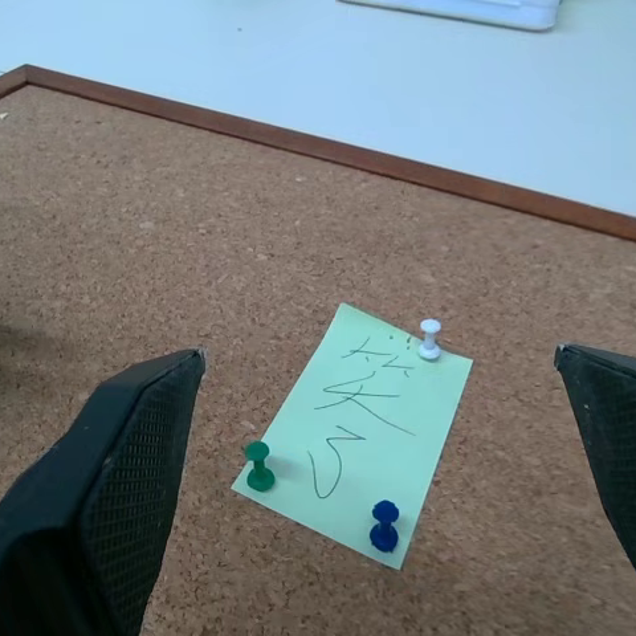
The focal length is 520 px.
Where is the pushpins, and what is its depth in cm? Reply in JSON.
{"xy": [429, 339], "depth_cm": 17.3}
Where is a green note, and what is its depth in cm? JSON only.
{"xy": [357, 429], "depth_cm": 15.8}
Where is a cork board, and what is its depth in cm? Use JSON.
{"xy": [150, 253], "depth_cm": 20.9}
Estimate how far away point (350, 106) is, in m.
0.325
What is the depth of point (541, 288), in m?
0.206
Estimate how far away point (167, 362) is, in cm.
8.9
